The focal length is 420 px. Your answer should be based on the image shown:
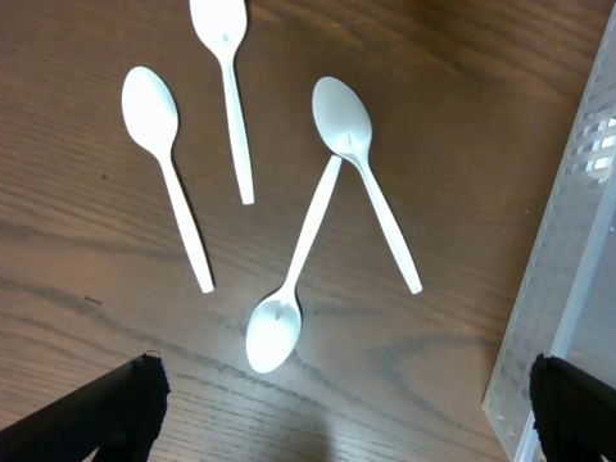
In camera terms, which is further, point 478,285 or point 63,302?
point 63,302

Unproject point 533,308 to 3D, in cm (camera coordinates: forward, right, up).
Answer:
(26.9, 15.2, -5.3)

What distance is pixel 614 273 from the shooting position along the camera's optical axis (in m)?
0.289

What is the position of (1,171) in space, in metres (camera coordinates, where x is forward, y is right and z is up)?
(0.317, -0.219, 0.043)

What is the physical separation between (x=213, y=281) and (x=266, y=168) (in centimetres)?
9.1

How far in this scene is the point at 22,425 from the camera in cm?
6.6

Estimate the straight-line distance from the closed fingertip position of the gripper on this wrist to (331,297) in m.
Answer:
0.212

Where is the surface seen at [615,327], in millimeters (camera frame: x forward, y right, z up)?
(291, 230, -73)

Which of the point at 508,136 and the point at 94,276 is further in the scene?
the point at 94,276

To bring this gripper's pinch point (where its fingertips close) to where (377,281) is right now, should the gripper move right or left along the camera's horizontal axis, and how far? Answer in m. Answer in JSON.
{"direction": "right", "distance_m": 0.044}

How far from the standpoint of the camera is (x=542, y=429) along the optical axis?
0.279ft

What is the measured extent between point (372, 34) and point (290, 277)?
0.185 meters

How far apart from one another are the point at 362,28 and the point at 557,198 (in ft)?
0.601

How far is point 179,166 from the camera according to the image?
0.308 m

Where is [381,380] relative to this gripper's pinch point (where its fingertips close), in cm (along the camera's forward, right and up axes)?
(21.2, 4.8, -7.8)

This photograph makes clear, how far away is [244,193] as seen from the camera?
30.6 cm

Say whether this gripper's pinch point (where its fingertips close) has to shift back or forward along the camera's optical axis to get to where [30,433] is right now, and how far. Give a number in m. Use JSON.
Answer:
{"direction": "back", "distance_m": 0.031}

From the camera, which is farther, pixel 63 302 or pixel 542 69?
pixel 63 302

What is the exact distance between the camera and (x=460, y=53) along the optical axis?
0.952 ft

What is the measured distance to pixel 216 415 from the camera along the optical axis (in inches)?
12.45

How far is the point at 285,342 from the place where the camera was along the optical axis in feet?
1.003

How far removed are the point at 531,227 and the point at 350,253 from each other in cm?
13.5

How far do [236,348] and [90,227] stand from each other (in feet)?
0.451

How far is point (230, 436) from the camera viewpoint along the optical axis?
1.038ft

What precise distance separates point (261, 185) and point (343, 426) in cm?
18.9
